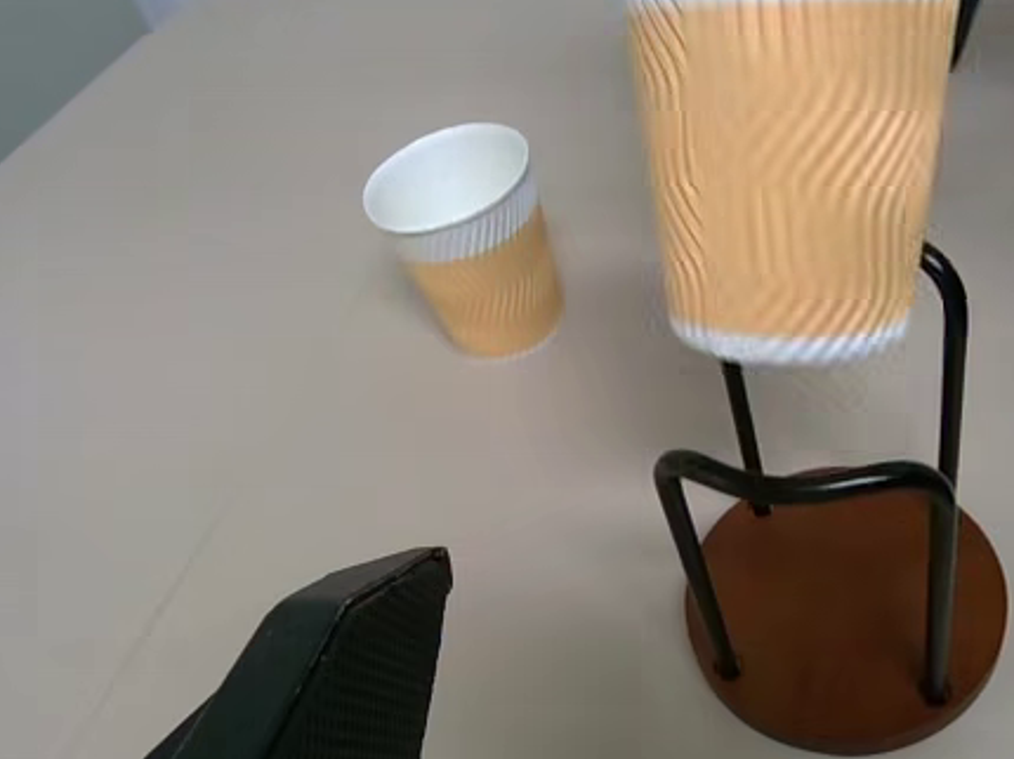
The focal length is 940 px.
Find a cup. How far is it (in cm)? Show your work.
Pixel: (470, 262)
Edges: (436, 133), (488, 356)
Apparent size = √((488 − 436)² + (356 − 133)²) = 229 px
Real size ≈ 9.6 cm
Distance = focal length × real size / apparent size = 940 × 9.6 / 229 = 39.4 cm
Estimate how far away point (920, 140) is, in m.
0.18
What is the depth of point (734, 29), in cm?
16.8
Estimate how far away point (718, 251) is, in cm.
19.3
